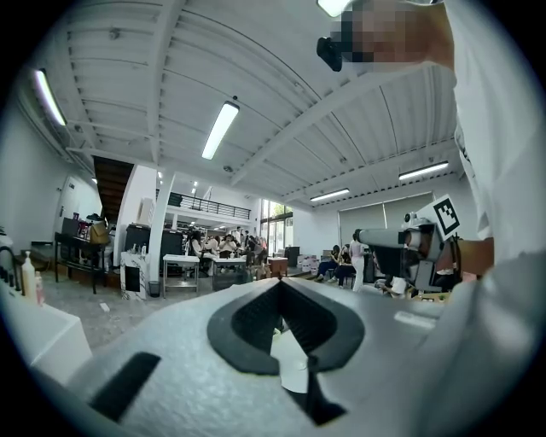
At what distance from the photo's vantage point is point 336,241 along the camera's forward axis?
15.190ft

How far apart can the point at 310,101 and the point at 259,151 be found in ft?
4.12

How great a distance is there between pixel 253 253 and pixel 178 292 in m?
1.99

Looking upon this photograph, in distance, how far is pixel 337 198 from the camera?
4.53 meters

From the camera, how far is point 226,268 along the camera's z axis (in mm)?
3157

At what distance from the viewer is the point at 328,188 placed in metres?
3.85

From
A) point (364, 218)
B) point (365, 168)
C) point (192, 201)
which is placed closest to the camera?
point (365, 168)

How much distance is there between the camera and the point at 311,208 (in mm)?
5347

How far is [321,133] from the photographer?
1.83 metres

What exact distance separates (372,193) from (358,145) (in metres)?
2.75

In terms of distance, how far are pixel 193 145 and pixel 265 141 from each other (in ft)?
4.67

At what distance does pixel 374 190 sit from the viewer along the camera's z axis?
3691 mm

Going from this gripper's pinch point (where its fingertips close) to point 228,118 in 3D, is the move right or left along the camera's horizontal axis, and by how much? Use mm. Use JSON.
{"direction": "left", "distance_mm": 576}

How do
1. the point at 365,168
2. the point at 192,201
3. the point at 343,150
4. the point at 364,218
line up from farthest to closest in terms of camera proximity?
the point at 192,201, the point at 364,218, the point at 365,168, the point at 343,150

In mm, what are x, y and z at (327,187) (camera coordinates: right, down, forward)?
(1594, -930, 3758)

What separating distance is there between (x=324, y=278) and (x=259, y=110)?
459.9 cm

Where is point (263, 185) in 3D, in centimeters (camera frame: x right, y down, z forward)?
(-36.9, -96.6, 382.2)

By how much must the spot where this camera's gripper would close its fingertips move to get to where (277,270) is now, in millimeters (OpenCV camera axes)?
(62, 1554, 3645)

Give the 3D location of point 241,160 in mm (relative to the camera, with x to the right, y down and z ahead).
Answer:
(-745, -1248, 2608)

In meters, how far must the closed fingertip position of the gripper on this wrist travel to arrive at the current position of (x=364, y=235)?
0.17

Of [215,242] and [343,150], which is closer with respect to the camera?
[343,150]

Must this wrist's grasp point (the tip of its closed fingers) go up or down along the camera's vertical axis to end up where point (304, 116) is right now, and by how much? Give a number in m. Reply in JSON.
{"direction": "up", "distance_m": 1.430}

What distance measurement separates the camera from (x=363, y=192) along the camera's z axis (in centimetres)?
388.9

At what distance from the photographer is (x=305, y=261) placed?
4787 mm

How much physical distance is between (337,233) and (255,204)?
11.626ft

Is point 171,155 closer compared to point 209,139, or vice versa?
point 209,139

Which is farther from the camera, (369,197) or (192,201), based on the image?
(192,201)
